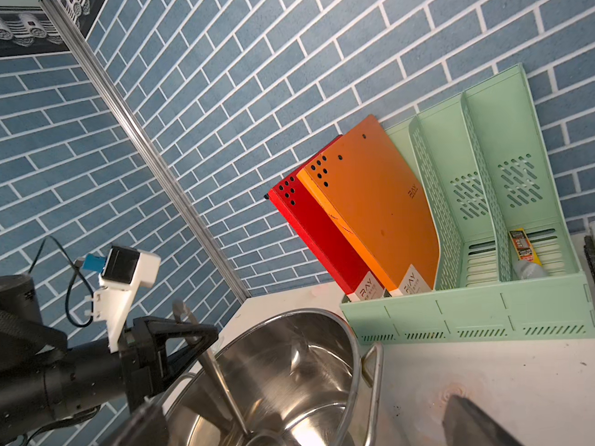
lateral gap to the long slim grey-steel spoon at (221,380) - left 96mm
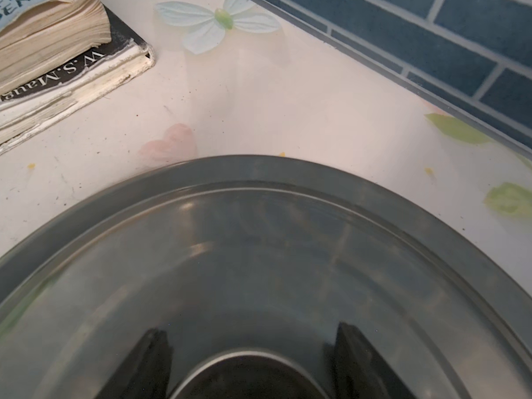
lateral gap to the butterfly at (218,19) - left 25mm
